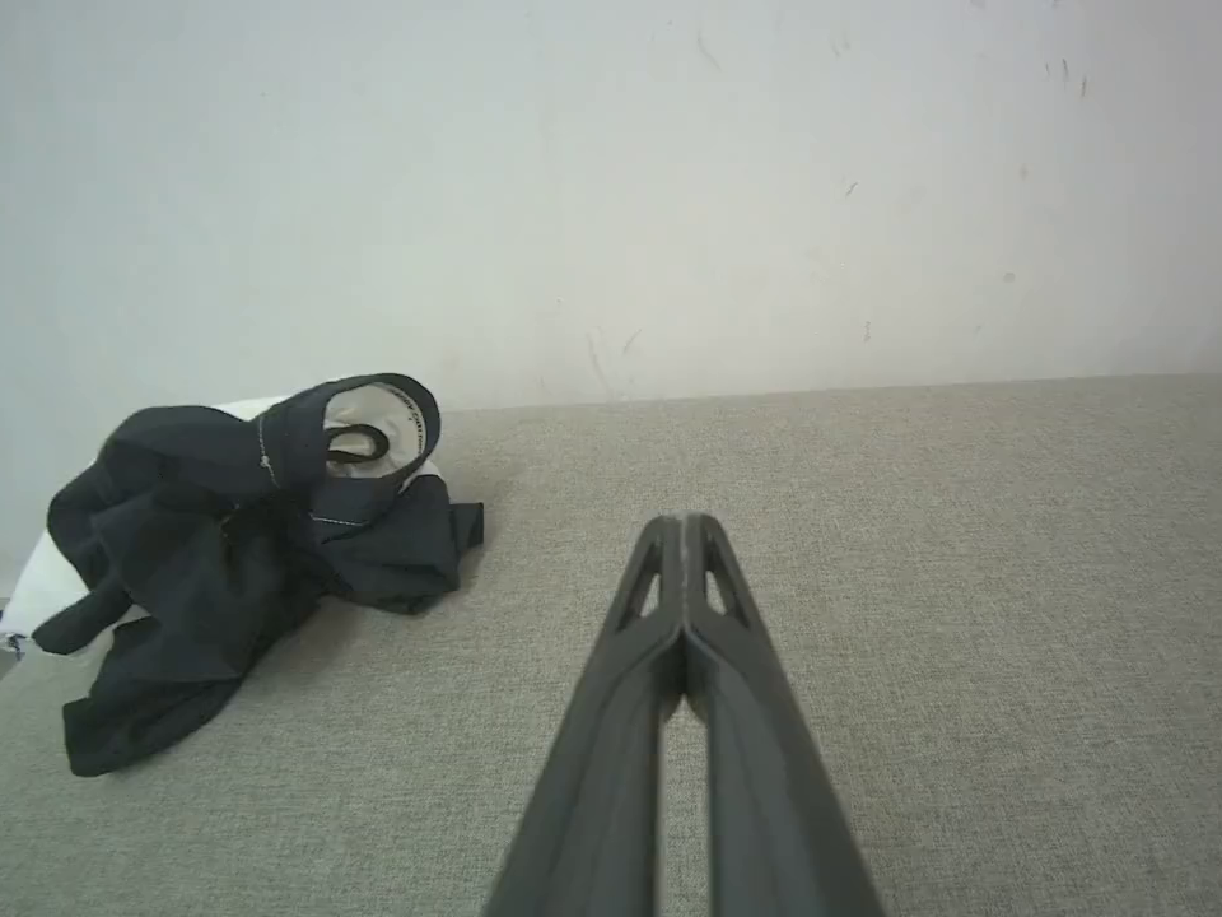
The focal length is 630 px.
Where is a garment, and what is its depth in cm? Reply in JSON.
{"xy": [234, 517], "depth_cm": 26.0}
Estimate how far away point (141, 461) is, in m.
0.241
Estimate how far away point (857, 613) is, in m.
0.278
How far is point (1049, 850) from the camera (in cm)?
20.0
